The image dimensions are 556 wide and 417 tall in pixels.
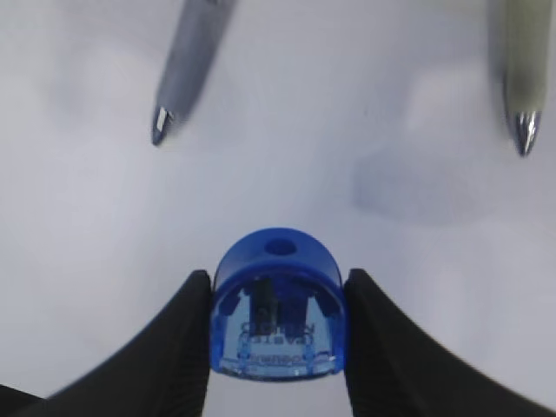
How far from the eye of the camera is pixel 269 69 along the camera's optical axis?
150 mm

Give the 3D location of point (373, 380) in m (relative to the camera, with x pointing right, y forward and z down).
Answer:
(0.019, 0.086, 0.038)

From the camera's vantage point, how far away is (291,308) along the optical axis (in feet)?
0.34

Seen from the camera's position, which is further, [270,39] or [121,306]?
[121,306]

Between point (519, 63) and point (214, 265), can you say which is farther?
point (214, 265)

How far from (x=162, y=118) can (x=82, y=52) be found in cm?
3.7

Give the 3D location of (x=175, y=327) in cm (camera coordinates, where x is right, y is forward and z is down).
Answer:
(-2.1, 8.7, 2.8)

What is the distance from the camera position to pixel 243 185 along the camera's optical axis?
17.2 centimetres

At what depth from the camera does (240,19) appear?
14.3 centimetres

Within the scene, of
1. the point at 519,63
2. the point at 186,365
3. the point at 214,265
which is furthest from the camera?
the point at 214,265

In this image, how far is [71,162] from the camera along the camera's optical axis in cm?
17.6

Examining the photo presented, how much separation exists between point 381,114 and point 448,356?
0.10 meters

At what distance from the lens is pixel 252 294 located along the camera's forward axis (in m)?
0.10

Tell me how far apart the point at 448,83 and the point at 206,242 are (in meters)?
0.12

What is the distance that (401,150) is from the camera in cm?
15.8

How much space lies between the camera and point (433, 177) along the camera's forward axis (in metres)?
0.16

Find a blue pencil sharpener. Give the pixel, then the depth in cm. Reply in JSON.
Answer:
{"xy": [278, 304], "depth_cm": 10.3}

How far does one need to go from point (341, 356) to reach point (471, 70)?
101 millimetres
